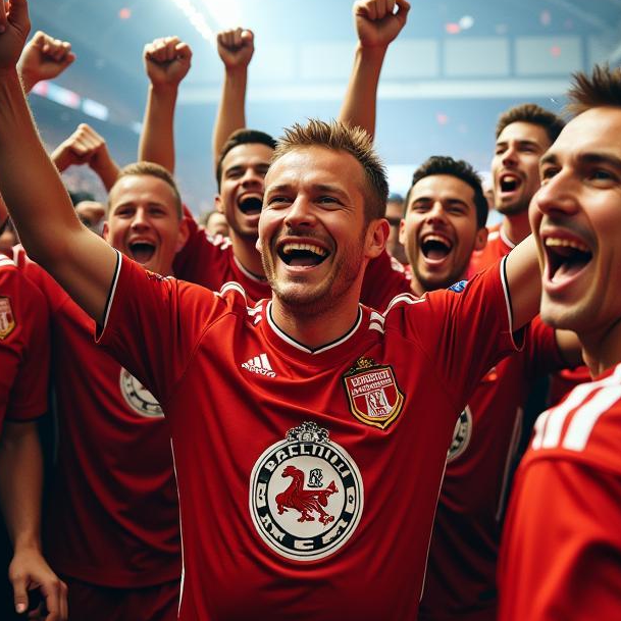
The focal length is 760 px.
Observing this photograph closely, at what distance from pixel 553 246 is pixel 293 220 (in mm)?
859

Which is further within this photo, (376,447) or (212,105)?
(212,105)

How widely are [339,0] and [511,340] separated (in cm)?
3126

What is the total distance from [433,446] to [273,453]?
1.44ft

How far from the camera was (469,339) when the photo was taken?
217 cm

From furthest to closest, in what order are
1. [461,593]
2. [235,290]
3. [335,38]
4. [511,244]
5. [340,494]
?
[335,38], [511,244], [461,593], [235,290], [340,494]

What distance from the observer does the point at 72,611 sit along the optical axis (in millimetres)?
2886

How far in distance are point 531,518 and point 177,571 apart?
7.13 feet

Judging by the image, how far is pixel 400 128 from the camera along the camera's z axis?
34.8 meters

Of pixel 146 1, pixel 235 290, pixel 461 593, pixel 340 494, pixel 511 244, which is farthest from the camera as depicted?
pixel 146 1

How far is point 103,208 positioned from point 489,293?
3721 millimetres

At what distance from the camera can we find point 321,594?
72.3 inches

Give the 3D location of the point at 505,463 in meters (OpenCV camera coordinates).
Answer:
(0.74, 0.58, 2.89)

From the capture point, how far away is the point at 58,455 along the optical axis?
3.06m

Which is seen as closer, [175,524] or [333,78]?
[175,524]

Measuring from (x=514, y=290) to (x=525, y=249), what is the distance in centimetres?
12

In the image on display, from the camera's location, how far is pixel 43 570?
2545 millimetres

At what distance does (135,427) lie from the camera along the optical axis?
293 cm

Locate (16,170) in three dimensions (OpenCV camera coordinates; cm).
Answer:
(-75, -36, 193)

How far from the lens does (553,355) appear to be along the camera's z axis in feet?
8.63

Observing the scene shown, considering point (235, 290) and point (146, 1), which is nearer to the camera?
point (235, 290)

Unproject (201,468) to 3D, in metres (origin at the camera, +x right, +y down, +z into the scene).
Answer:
(-0.29, 0.42, 2.04)

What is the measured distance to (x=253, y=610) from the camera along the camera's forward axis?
1.86 metres
